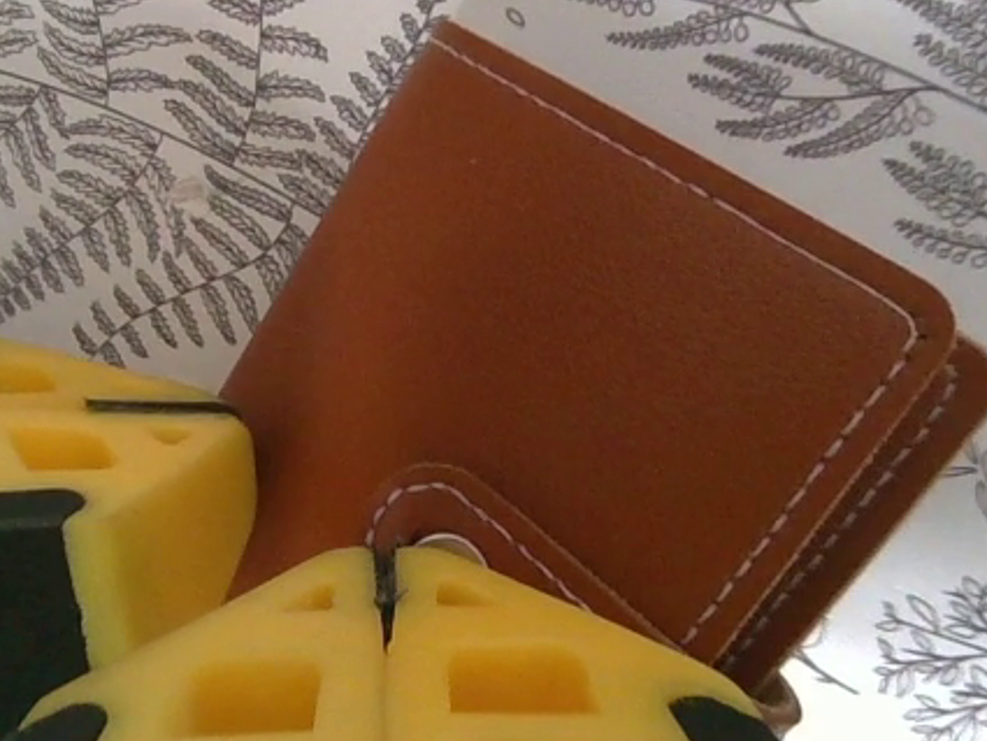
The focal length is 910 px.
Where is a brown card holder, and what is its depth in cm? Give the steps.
Position in the image: (556, 344)
Opposite edges: (291, 275), (846, 583)
Span in pixels = √((846 - 291)² + (583 - 275)²) = 635 px
Actual span ≈ 7.3 cm
Distance = focal length × actual span / span in pixels = 910 × 7.3 / 635 = 10.5 cm
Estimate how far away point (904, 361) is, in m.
0.085
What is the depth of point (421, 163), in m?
0.112
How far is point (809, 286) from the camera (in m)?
0.090
